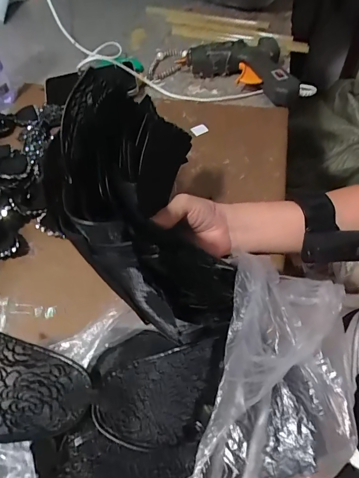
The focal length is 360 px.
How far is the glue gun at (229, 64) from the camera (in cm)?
60.1
